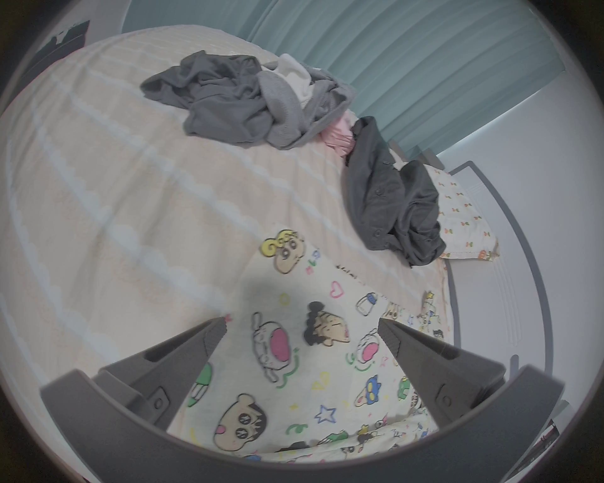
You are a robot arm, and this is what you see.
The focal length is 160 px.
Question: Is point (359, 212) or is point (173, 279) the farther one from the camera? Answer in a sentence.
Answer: My answer is point (359, 212).

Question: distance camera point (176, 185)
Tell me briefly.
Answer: 12.8 cm.

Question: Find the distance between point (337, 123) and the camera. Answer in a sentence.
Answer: That's 30.1 cm.

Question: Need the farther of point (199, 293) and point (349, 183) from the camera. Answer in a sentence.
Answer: Point (349, 183) is the more distant one.

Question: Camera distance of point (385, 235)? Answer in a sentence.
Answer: It's 25.5 cm away.

